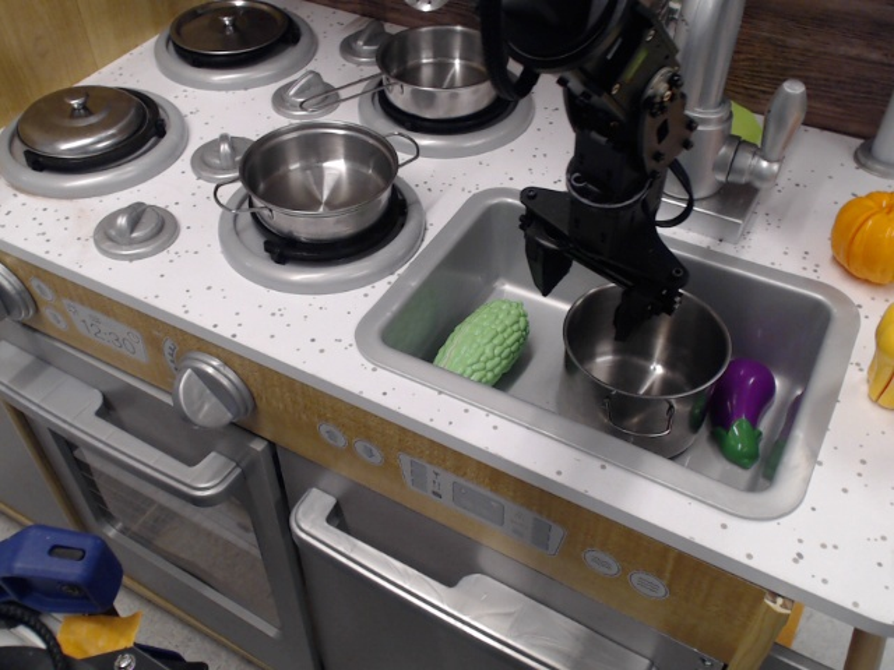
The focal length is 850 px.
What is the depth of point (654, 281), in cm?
44.3
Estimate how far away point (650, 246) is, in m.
0.442
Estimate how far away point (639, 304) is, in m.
0.445
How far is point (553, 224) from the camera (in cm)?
45.4
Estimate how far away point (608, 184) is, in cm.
39.8
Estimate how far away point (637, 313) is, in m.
0.451
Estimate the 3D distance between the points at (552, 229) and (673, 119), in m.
0.116
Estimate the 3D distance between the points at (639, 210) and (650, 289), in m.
0.043
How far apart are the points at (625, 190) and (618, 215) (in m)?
0.016
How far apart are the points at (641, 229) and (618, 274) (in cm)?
2.7
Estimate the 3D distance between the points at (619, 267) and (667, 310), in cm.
3.4
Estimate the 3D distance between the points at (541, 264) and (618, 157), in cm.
11.2
